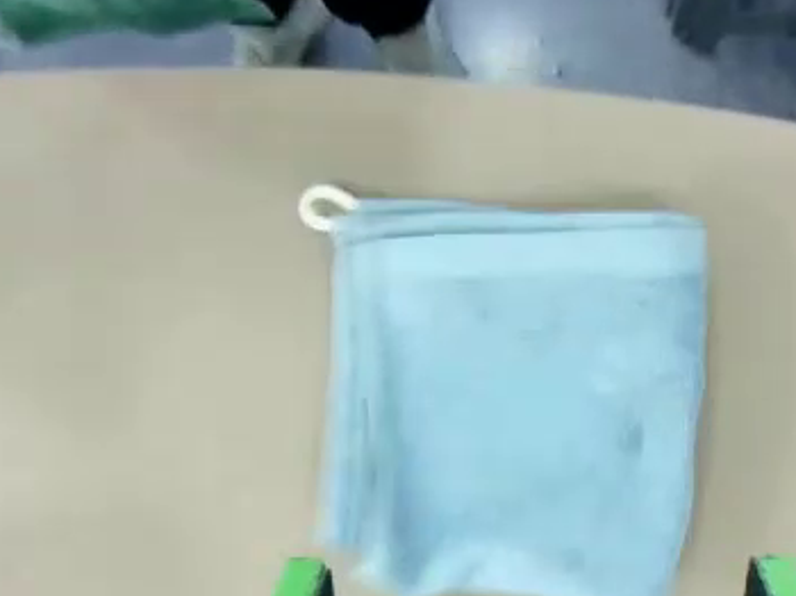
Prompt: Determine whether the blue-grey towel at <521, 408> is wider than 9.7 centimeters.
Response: Yes.

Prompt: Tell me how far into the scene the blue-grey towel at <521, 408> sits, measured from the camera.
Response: Close to 36.9 centimeters.

